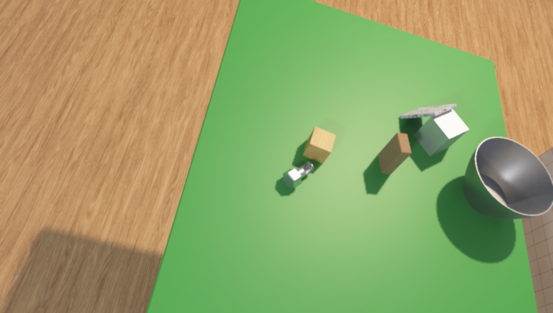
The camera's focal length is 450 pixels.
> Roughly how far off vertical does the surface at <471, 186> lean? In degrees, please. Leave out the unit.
21
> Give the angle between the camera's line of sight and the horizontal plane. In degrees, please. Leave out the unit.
55
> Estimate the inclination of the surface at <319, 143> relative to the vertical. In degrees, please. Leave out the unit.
89
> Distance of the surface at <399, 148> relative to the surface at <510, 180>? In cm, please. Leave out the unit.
23.8
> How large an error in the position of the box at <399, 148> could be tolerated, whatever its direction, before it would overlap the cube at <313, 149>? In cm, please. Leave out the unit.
8.9
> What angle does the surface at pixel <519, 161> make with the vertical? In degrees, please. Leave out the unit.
19
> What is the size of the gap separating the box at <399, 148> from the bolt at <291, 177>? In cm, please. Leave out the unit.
12.4
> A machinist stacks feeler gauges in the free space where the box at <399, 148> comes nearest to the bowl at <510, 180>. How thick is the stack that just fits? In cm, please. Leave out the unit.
10.4
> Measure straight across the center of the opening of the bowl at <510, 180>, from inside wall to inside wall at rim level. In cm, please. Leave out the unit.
13.7
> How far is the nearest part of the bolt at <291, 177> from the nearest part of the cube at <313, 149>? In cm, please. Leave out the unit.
1.9
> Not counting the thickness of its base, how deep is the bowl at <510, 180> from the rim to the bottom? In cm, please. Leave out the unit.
7.2
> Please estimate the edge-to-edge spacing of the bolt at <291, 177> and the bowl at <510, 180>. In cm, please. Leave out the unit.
24.9
